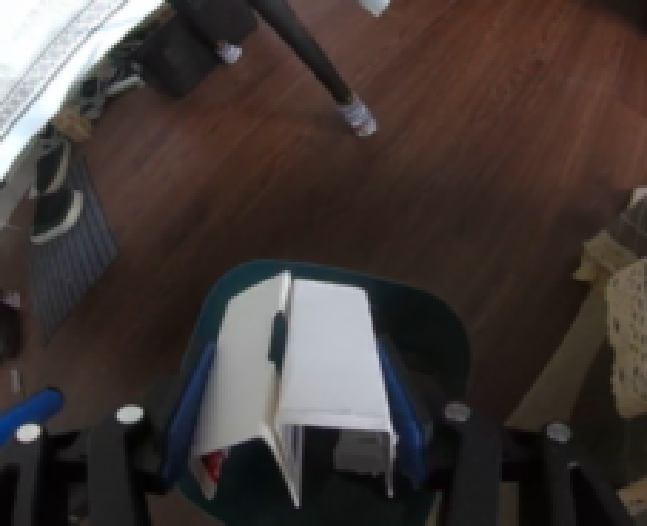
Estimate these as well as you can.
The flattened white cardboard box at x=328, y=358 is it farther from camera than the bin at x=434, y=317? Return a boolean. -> false
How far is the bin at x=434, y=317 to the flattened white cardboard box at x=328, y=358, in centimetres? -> about 16.8 cm
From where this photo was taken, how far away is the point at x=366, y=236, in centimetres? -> about 58.9 cm
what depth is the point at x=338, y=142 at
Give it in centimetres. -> about 67.6 cm
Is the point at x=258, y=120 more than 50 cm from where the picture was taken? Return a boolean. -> true
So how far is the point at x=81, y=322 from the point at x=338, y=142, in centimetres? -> about 73.5 cm
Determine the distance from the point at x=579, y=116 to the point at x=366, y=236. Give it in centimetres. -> about 49.8 cm
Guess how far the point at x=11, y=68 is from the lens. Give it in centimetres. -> about 17.0 cm
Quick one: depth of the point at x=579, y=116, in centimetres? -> about 52.8 cm
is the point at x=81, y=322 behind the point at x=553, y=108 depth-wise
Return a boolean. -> true
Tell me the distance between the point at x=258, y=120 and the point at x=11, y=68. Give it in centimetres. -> about 63.3 cm
